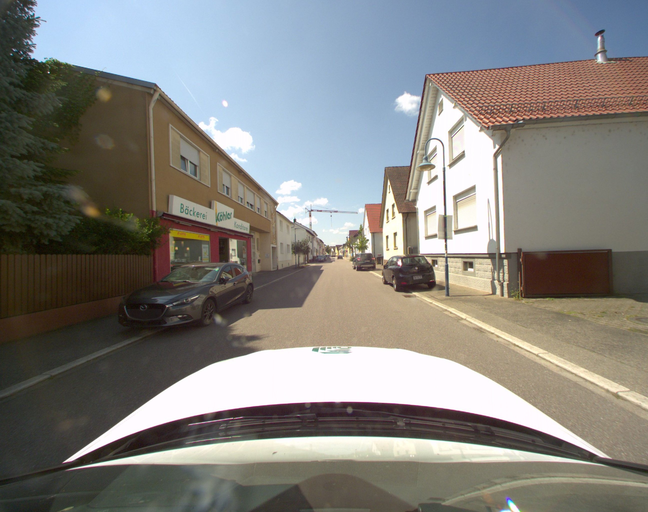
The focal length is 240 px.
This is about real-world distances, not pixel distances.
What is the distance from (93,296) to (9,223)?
2.86 metres

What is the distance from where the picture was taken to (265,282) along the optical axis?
15.1m

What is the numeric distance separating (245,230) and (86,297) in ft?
37.2

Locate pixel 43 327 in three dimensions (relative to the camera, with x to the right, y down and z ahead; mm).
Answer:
(-6162, 1550, 5237)

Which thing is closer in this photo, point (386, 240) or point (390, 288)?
point (390, 288)

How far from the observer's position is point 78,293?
236 inches

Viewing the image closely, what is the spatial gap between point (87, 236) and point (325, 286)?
8497mm

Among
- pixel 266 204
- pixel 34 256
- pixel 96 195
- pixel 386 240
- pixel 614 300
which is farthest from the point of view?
pixel 386 240

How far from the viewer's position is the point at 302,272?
23.9 metres

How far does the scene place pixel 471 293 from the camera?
836 centimetres

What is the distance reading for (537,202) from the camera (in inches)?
288

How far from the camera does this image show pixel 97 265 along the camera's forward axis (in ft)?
21.2

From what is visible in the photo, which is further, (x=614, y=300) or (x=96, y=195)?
(x=96, y=195)

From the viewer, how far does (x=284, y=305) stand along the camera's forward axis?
25.1 ft

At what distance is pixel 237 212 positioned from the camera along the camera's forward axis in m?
16.5

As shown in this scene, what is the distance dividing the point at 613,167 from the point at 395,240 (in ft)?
50.9

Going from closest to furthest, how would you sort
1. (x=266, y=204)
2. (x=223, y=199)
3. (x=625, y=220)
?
(x=625, y=220)
(x=223, y=199)
(x=266, y=204)

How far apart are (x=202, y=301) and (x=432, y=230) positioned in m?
11.9

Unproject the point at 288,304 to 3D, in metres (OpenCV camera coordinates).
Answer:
(-1.28, 1.57, 7.80)

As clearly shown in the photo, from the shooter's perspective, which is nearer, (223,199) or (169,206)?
(169,206)

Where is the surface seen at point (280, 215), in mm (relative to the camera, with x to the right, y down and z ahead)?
(-5745, -4612, 28863)

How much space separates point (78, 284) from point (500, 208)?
38.7 feet

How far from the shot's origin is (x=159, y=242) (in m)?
8.66
